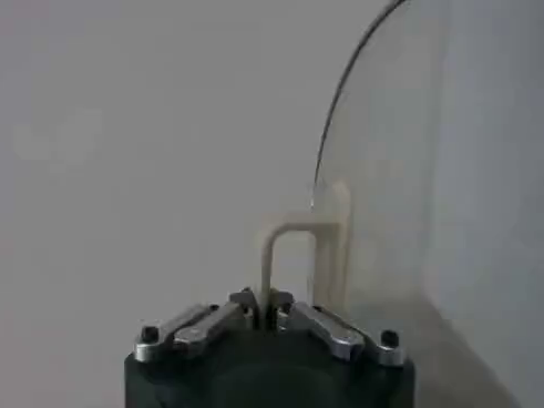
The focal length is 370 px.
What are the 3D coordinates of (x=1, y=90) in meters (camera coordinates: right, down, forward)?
(-0.409, -0.172, 0.517)

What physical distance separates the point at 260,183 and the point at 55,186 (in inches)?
13.27

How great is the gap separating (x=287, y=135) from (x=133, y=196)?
266 millimetres

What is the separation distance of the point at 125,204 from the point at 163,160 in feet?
0.336

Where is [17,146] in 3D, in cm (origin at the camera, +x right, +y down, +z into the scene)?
(-40.5, -9.1, 54.7)

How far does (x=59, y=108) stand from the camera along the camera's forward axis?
1.735 ft

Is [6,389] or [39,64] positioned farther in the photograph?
[6,389]

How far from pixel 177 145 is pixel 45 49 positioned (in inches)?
9.13

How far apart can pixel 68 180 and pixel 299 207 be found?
0.378 meters

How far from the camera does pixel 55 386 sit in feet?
2.362

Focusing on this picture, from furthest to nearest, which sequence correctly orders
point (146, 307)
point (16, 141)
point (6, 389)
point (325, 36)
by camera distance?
point (6, 389), point (146, 307), point (16, 141), point (325, 36)

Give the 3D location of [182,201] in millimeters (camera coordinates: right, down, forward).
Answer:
(-146, -5, 582)

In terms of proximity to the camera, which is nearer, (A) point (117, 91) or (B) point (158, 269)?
(A) point (117, 91)

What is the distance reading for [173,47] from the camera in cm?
50.4

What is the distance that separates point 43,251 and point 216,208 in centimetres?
32.3

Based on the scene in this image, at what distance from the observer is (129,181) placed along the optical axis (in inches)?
22.42

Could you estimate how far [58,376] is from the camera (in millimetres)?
710

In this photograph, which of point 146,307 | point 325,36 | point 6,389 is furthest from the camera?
point 6,389

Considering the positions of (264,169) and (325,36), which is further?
(264,169)

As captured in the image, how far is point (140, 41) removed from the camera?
500mm

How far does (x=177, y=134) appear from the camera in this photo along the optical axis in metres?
0.546

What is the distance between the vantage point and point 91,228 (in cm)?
59.8

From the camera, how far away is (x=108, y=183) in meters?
0.571
